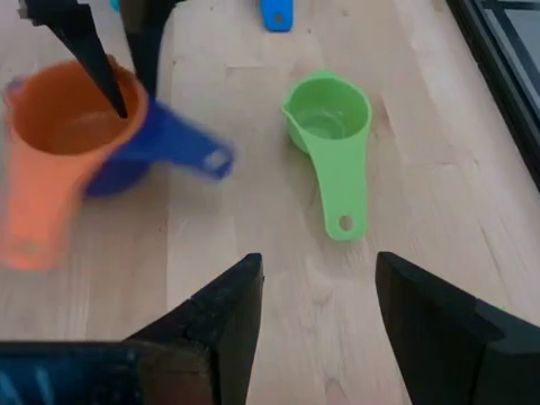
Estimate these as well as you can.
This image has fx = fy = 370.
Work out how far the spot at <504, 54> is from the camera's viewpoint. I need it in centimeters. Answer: 34.2
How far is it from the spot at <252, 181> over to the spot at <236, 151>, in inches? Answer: 1.2
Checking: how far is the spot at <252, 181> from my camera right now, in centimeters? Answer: 27.9
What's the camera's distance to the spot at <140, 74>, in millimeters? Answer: 243
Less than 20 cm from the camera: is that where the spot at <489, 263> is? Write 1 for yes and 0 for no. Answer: 0
